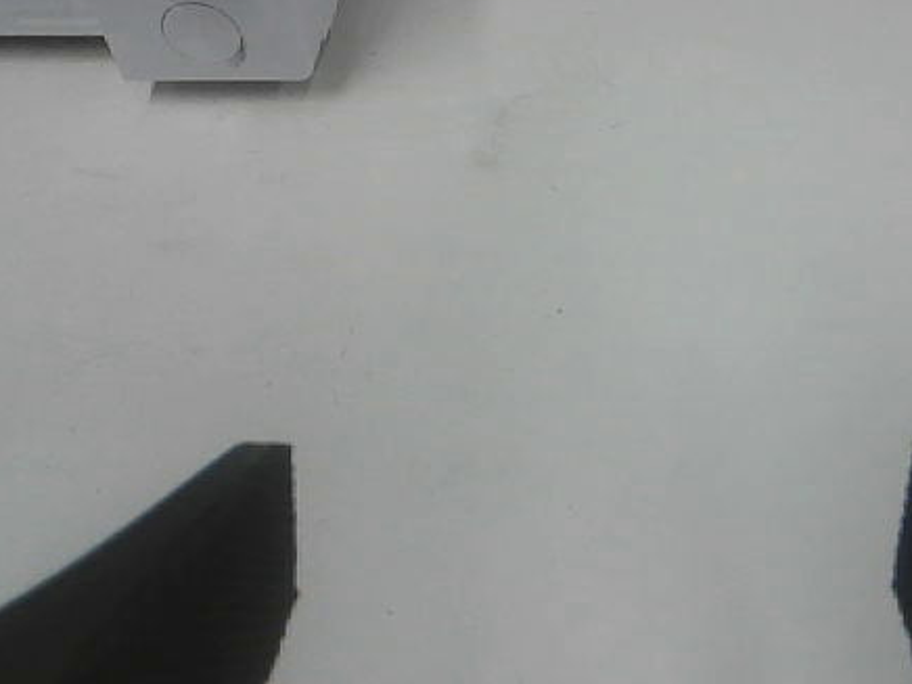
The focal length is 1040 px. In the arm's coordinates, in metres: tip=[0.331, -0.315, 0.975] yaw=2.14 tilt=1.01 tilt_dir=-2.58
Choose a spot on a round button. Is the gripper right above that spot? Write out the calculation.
Round button: at (201, 32)
Going straight down, the gripper lands: below the picture
Offset right in the picture ≈ -0.173 m
Offset up in the picture ≈ 0.328 m
Picture right, in the arm's axes = (cos(yaw), sin(yaw)) = (cos(2.14), sin(2.14)) = (-0.539, 0.842)
Picture up, in the arm's axes = (-sin(yaw), cos(yaw)) = (-0.842, -0.539)
Move = offset right × picture right + offset up × picture up = -0.173 × (-0.539, 0.842) + 0.328 × (-0.842, -0.539) = (-0.183, -0.322) m
Goal = tip + move = (0.331, -0.315) + (-0.183, -0.322) = (0.148, -0.637) m
Distance to move = √((-0.183)² + (-0.322)²) = 0.370 m
Lined up (within 0.02 m)? 0.370 ≥ 0.02, so no
